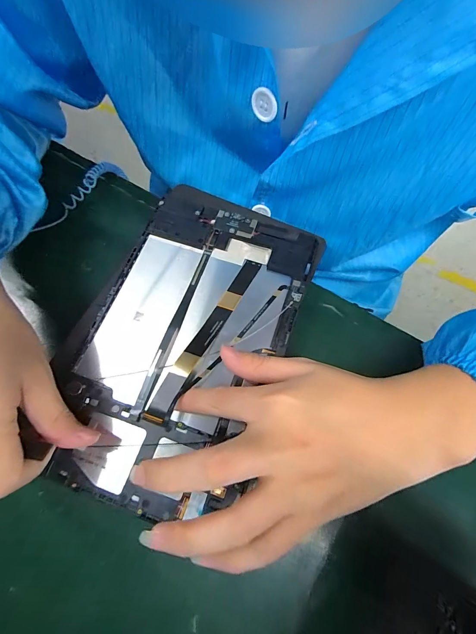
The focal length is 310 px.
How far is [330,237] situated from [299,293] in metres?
0.069

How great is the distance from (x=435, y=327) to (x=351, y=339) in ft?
3.625

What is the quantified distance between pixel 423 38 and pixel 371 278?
0.229 m

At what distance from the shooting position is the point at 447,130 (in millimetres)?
187

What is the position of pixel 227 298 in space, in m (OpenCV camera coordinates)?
(-0.008, -0.015, 0.249)

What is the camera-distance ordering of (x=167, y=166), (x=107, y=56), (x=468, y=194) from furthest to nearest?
(x=167, y=166) → (x=107, y=56) → (x=468, y=194)

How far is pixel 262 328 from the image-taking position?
0.785ft

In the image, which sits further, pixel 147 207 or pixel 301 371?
pixel 147 207

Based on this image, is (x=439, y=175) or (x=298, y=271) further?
(x=298, y=271)

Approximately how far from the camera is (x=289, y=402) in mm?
169

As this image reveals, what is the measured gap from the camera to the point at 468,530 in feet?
0.705

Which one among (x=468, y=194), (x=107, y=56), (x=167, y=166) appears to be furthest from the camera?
(x=167, y=166)

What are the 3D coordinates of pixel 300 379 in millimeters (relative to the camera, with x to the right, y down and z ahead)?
(38, 38, 186)

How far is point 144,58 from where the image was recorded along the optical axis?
22.0cm

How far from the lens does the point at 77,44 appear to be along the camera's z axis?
0.244m

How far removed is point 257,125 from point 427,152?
11.6 centimetres

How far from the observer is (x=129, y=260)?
260mm

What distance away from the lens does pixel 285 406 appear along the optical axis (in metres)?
0.168

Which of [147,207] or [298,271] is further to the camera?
[147,207]

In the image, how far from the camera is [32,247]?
0.960 ft

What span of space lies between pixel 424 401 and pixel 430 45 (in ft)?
0.585

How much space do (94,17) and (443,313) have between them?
4.301 feet

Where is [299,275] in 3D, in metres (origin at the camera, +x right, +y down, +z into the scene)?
(0.051, -0.035, 0.254)
